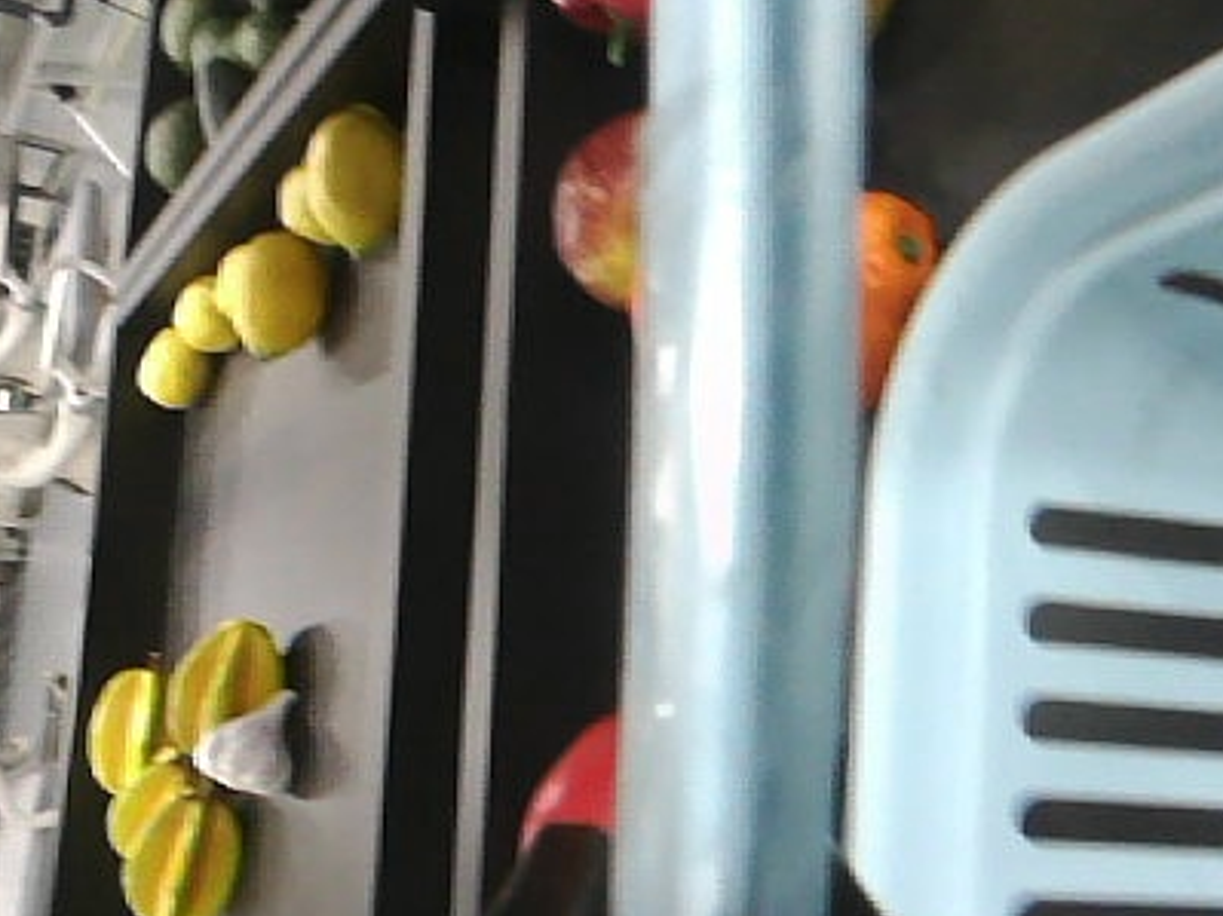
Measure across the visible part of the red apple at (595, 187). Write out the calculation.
Real size ≈ 6.2 cm
Opposite edges: (592, 294), (598, 129)
Apparent size = √((598 − 592)² + (294 − 129)²) = 165 px
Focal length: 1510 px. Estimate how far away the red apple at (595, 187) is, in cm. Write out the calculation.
Distance = focal length × real size / apparent size = 1510 × 6.2 / 165 = 56.7 cm
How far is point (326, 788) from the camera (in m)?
0.910
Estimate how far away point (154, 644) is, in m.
1.295
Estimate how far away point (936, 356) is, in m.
0.246
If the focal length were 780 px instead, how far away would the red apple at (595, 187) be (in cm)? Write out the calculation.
Distance = focal length × real size / apparent size = 780 × 6.2 / 165 = 29.3 cm
